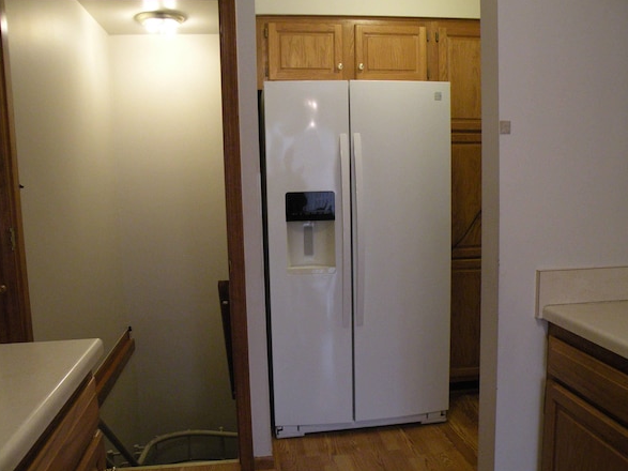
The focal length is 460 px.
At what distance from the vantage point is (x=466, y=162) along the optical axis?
2.69 m

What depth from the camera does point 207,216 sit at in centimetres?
345

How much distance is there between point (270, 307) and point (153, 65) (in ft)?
6.77

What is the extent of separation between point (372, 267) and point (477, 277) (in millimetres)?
792

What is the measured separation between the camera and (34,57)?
2.11m

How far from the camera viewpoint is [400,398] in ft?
7.84

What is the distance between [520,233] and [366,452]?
141 cm

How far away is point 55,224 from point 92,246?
1.60 ft

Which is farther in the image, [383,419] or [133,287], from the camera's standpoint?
[133,287]

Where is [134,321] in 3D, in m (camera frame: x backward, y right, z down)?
(-3.45, -1.34, 0.64)

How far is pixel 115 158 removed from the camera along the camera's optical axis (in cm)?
334

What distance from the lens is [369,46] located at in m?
2.57

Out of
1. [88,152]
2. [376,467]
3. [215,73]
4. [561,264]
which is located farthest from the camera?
[215,73]

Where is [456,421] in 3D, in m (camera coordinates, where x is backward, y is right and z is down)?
(-2.49, 0.77, 1.01)

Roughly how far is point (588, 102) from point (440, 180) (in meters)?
1.00

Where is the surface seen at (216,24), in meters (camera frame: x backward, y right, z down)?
(-3.08, -0.65, -1.41)

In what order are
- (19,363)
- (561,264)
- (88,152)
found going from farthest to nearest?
(88,152), (561,264), (19,363)

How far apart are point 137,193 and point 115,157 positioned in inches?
11.5

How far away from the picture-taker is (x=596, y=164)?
137 centimetres

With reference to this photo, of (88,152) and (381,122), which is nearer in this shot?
(381,122)

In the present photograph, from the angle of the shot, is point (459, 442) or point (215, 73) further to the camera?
point (215, 73)

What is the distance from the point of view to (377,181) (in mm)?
2273

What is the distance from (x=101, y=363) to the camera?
9.03 ft
